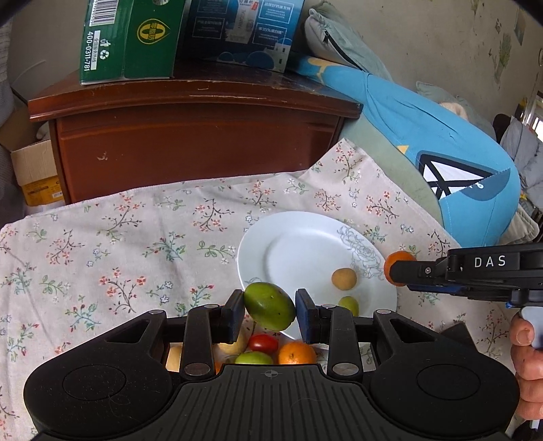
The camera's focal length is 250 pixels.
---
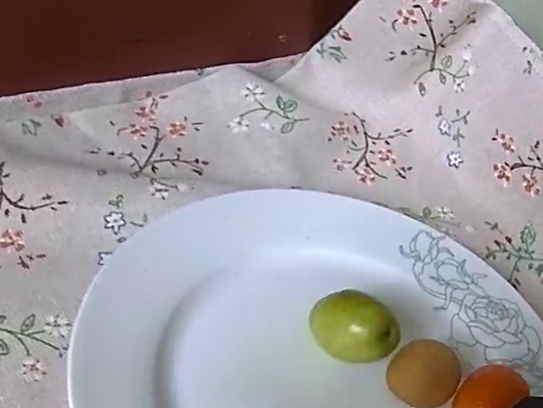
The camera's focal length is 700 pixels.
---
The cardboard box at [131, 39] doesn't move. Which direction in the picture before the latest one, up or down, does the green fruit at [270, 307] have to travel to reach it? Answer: up
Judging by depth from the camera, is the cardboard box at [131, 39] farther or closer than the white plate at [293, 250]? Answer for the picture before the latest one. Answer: closer
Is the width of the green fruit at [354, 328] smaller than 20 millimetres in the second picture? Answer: no
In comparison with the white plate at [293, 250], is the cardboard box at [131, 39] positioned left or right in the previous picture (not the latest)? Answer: left
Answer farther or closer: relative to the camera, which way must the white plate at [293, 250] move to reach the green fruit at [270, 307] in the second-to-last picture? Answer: closer
